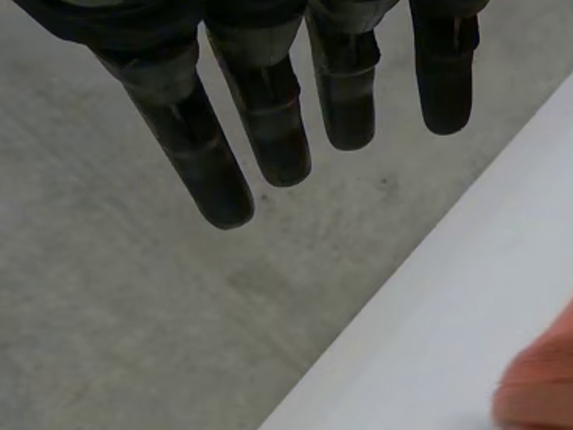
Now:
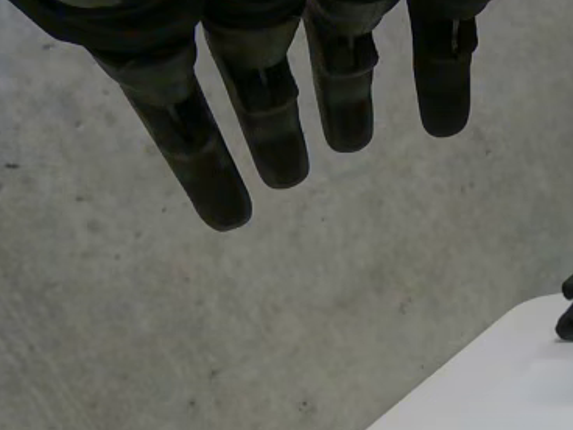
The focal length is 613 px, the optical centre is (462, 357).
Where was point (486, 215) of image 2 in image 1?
out of view
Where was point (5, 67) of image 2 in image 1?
out of view
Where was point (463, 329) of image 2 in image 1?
[550, 69]
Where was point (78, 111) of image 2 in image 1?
out of view
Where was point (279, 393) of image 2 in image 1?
[353, 173]
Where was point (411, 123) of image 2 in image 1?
out of view
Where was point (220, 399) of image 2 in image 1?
[292, 189]
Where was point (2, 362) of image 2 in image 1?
[66, 182]
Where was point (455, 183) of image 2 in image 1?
out of view
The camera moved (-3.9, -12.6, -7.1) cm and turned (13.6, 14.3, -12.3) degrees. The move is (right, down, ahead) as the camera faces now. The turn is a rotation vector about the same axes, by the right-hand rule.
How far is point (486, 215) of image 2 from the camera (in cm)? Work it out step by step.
Same point in image 1: out of view, so can't triangulate
Estimated depth: about 99.6 cm
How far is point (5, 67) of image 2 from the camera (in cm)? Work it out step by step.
Same point in image 1: out of view, so can't triangulate
Estimated depth: about 55.3 cm
